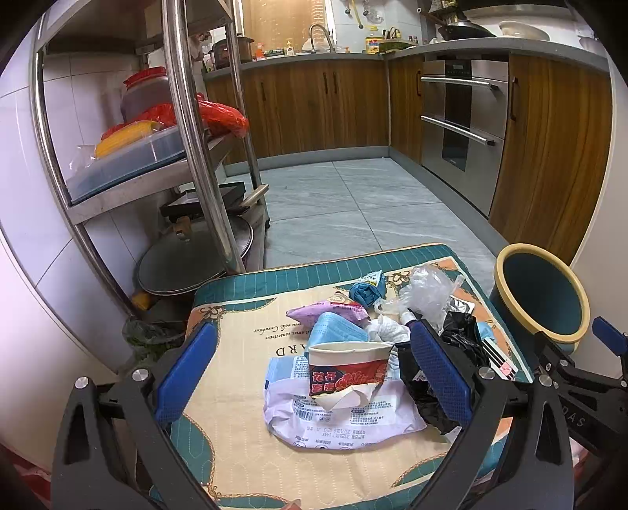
What's the distance to pixel 320,237 from the camera position? 93.7 cm
How far away from the viewer does pixel 176,427 sit? 22.4 cm
Pixel 262,220 vs pixel 235,177: is the first one nearer the camera? yes
is pixel 422,253 nearer to camera compared to pixel 469,256 yes
What is the depth value of pixel 346,424? 21.8 cm
